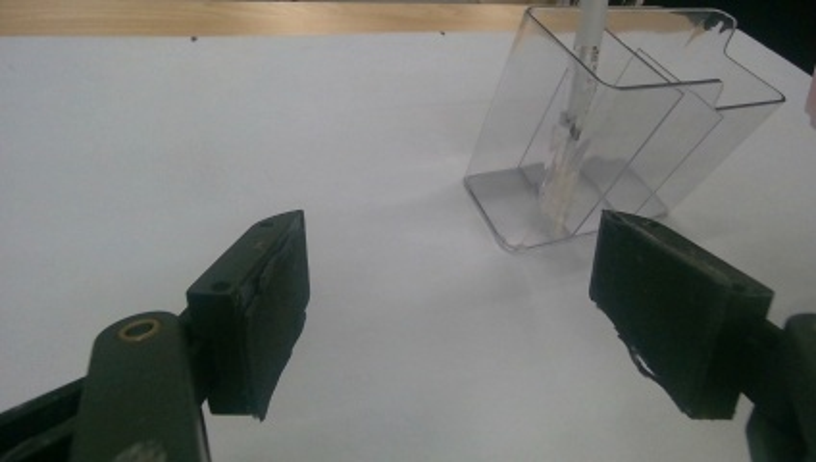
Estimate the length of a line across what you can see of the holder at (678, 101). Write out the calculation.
Real size ≈ 13.3 cm
Opposite edges: (484, 128), (755, 128)
Apparent size = 755 - 484 = 271 px
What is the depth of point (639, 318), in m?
0.082
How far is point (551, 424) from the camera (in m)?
0.170
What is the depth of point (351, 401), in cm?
16.3
